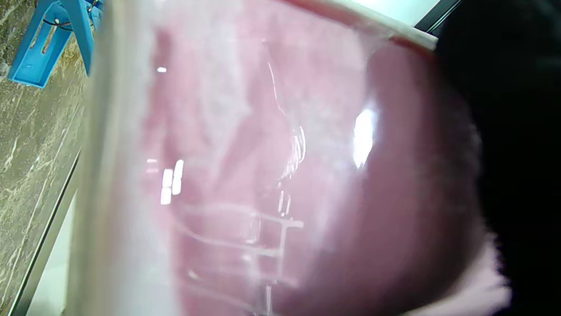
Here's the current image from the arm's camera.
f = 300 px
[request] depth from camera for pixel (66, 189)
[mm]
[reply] Maybe 477 millimetres.
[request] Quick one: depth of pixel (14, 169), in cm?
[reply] 28.3 centimetres from the camera.
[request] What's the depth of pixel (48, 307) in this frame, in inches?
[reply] Its depth is about 17.6 inches.
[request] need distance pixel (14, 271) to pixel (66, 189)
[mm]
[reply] Approximately 154 millimetres.
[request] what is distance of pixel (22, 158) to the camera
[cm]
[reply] It's about 29.2 centimetres away.
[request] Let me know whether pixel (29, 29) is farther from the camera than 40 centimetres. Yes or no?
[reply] No.
